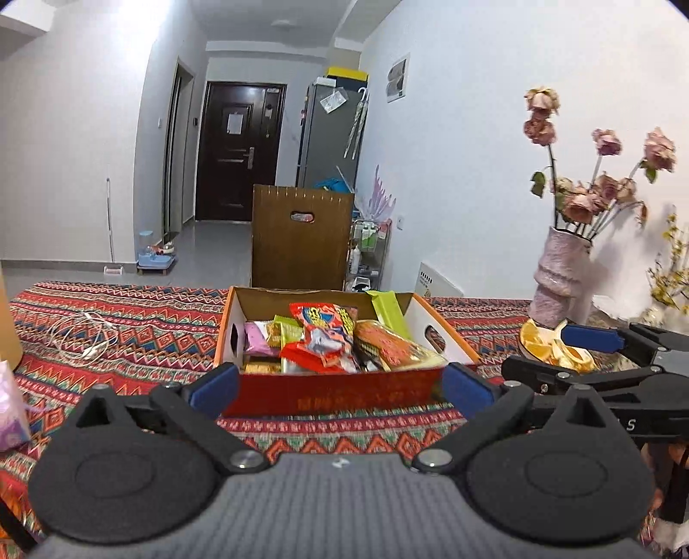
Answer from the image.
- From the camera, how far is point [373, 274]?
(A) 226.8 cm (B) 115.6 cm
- (A) 226.8 cm
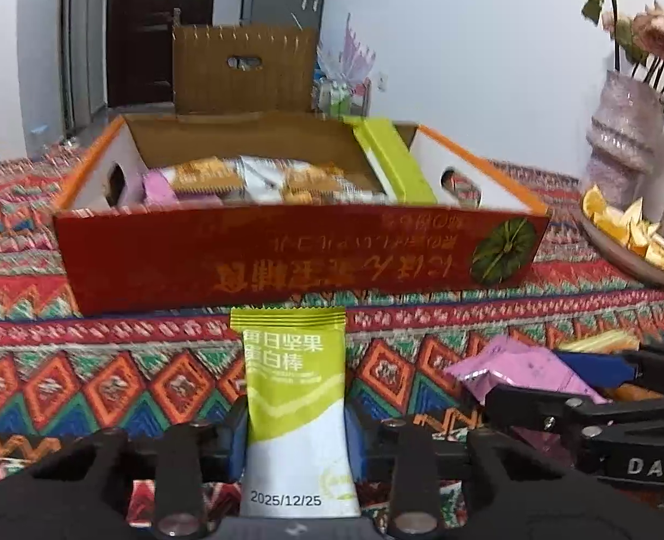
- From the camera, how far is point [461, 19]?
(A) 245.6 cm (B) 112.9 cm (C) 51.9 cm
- (B) 112.9 cm
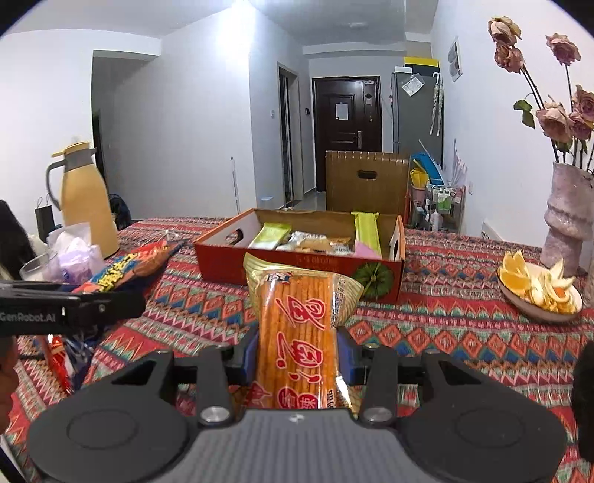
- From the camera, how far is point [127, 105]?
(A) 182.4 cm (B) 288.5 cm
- (B) 288.5 cm
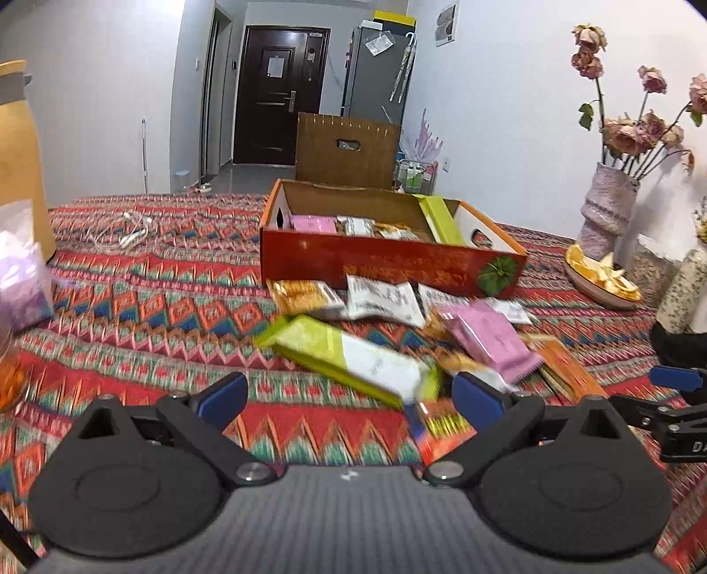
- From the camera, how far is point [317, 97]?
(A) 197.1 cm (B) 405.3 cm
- (B) 405.3 cm
